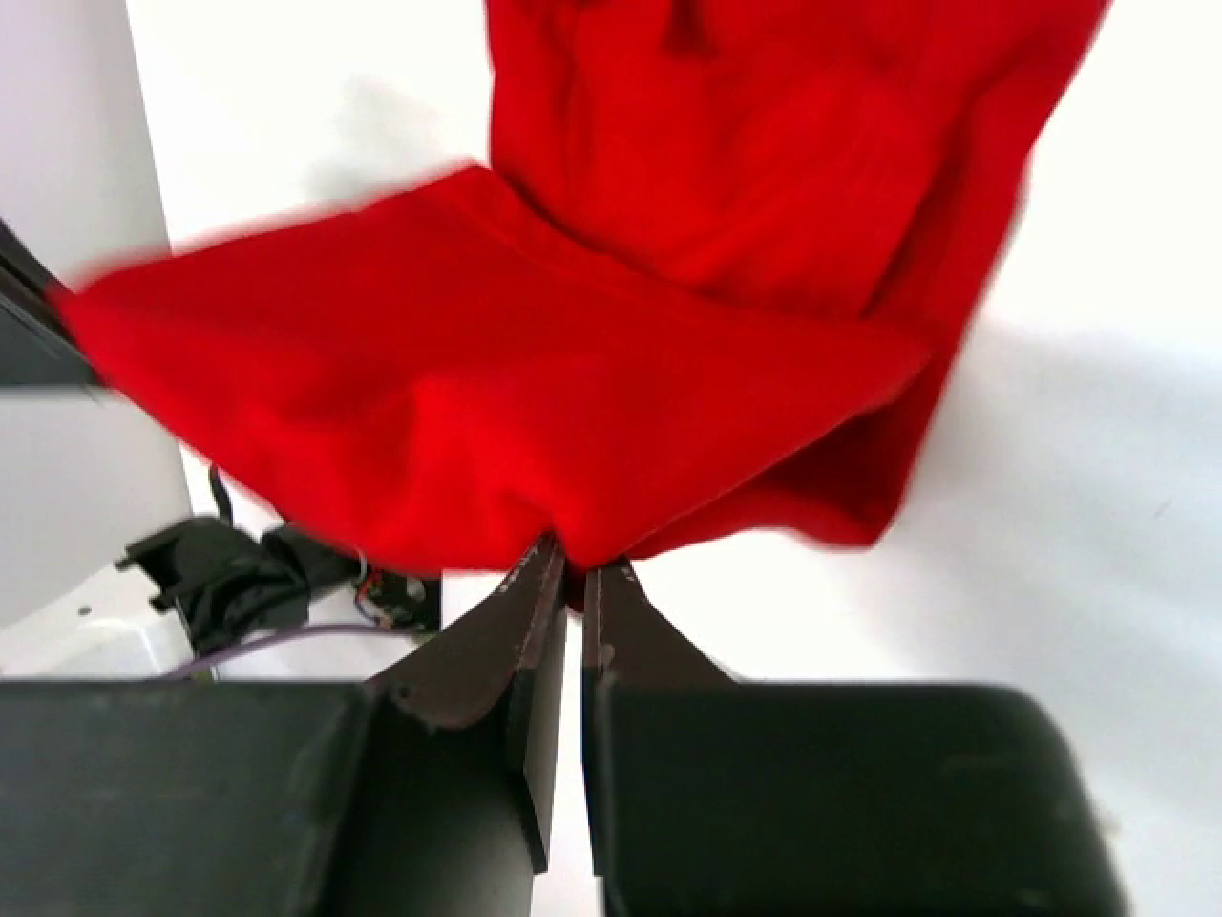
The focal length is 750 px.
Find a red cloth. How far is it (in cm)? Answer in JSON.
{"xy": [736, 132], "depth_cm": 27.2}
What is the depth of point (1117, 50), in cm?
20.6
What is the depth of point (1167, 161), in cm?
20.7
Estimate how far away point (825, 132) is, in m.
0.254
